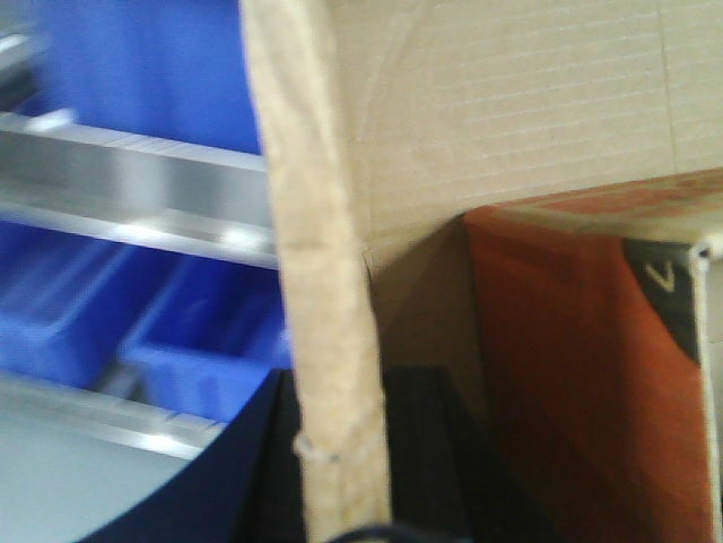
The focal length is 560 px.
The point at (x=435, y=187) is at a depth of 24.6 centimeters.
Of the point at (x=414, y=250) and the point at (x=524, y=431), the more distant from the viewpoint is the point at (x=414, y=250).
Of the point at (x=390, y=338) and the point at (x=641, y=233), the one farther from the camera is the point at (x=390, y=338).
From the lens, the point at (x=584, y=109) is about 24.9 centimeters away.
